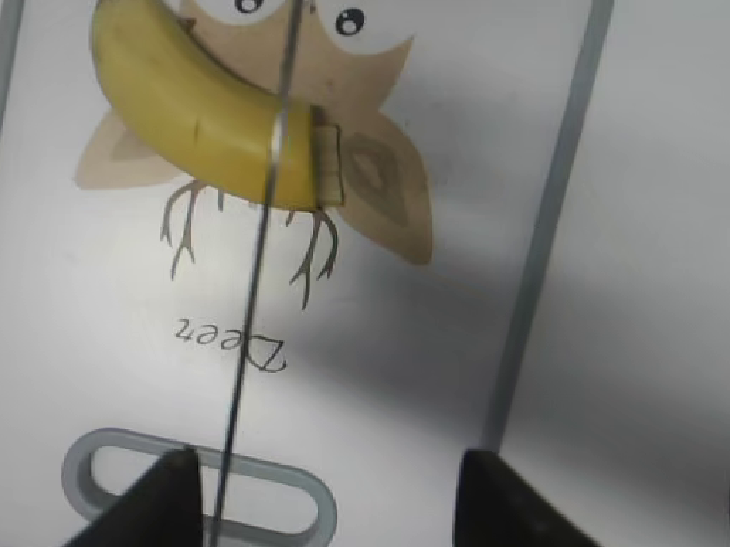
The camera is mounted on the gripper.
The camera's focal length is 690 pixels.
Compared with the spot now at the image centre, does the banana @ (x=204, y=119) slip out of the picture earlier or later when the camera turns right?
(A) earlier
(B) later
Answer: (A) earlier
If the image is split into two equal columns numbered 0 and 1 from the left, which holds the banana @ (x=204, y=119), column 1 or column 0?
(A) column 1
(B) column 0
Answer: (B) column 0
